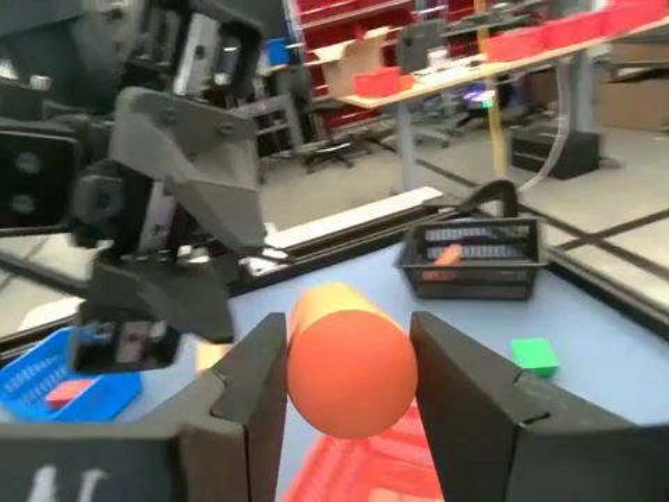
Quick one: depth of the surface at (551, 119)? Reply in plain English. Around 344 centimeters.
Along the viewing direction, how far away is the surface at (240, 60)? Reply in plain English. Somewhere near 21 centimeters.
Less than 650 centimeters from the camera: is that where the surface at (634, 52) is? Yes or no? yes
What depth does the camera see the surface at (666, 219) at? Reply in plain English. I'd estimate 211 centimeters.
Let me know the depth of the surface at (285, 27). Reply in plain English. Looks like 371 centimeters.
Depth to the surface at (652, 413), please. Reply in plain English. 34 centimeters from the camera.
At what distance from the camera does the surface at (184, 243) appear? Reply in plain English. Somewhere near 22 centimeters.
Q: distance between the surface at (652, 413) and the surface at (240, 60)? Reply in plain English. Around 37 centimeters, point to point.
